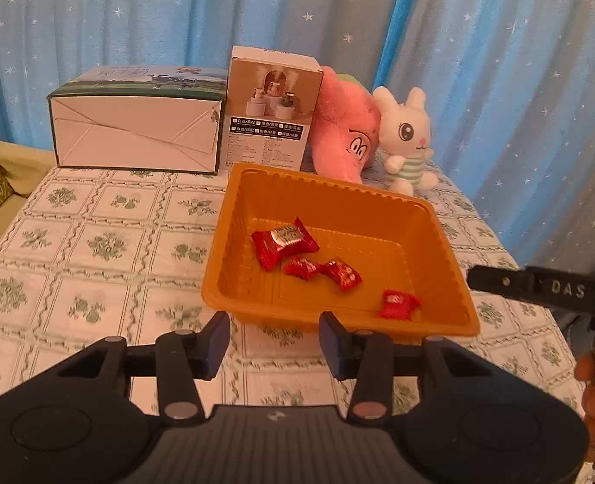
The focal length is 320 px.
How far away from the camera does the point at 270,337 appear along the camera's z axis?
303mm

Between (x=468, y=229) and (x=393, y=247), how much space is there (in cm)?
20.8

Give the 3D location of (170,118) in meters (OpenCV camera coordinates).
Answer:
(-0.176, -0.174, 0.405)

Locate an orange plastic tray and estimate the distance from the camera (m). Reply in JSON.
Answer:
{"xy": [424, 247], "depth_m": 0.398}

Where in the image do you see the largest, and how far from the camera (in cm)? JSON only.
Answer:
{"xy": [284, 243], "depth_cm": 35.6}

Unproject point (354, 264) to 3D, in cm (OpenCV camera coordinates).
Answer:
(7.1, 2.8, 40.0)

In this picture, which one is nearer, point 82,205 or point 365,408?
point 365,408

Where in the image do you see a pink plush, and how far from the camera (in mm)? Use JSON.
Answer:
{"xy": [345, 127], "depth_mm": 497}

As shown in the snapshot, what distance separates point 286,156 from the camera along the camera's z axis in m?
0.502

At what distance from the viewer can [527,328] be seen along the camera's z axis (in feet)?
1.265

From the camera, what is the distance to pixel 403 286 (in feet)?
1.288

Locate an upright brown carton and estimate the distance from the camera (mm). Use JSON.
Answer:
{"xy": [271, 105], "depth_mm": 440}

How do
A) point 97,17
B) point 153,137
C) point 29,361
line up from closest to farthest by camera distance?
point 29,361 < point 153,137 < point 97,17

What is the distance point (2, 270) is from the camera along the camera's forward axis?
0.253 meters

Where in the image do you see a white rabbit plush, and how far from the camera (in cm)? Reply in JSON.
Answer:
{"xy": [407, 140], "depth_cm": 48.5}

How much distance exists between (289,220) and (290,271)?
8.9 cm

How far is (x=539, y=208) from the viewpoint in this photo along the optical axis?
862 millimetres

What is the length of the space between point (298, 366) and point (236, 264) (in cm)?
12.2

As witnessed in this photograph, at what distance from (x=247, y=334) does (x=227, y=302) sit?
7.2cm

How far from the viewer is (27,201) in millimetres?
338

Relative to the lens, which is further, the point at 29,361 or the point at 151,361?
the point at 29,361

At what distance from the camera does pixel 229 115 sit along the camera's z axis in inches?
17.33
